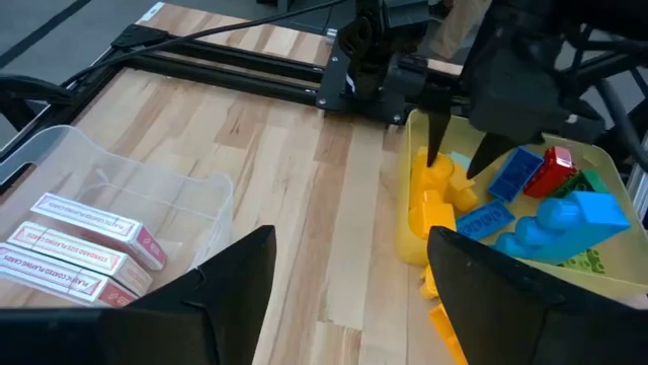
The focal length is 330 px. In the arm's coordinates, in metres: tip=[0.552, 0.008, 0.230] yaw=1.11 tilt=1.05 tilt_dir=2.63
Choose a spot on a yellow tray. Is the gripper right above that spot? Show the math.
Yellow tray: at (624, 248)
Where the gripper would land: below the image
Gap right in the image ≈ 0.326 m
Gap up in the image ≈ 0.116 m
Image right, in the arm's axes = (cos(yaw), sin(yaw)) = (cos(1.11), sin(1.11)) = (0.445, 0.896)
Image up, in the arm's axes = (-sin(yaw), cos(yaw)) = (-0.896, 0.445)
Move = gap right * image right + gap up * image up = 0.326 * (0.445, 0.896) + 0.116 * (-0.896, 0.445) = (0.041, 0.344) m
Goal = tip + move = (0.552, 0.008) + (0.041, 0.344) = (0.593, 0.352) m
Distance to move = sqrt(0.041^2 + 0.344^2) = 0.346 m
Lined up (within 0.02 m)? 0.346 >= 0.02, so no
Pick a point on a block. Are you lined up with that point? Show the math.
Block: at (522, 162)
Where the gripper would land: below the image
Gap right in the image ≈ 0.235 m
Gap up in the image ≈ 0.210 m
Image right, in the arm's axes = (cos(yaw), sin(yaw)) = (cos(1.11), sin(1.11)) = (0.445, 0.896)
Image up, in the arm's axes = (-sin(yaw), cos(yaw)) = (-0.896, 0.445)
Move = gap right * image right + gap up * image up = 0.235 * (0.445, 0.896) + 0.210 * (-0.896, 0.445) = (-0.084, 0.304) m
Goal = tip + move = (0.552, 0.008) + (-0.084, 0.304) = (0.468, 0.312) m
Distance to move = sqrt((-0.084)^2 + 0.304^2) = 0.315 m
Lined up (within 0.02 m)? 0.315 >= 0.02, so no
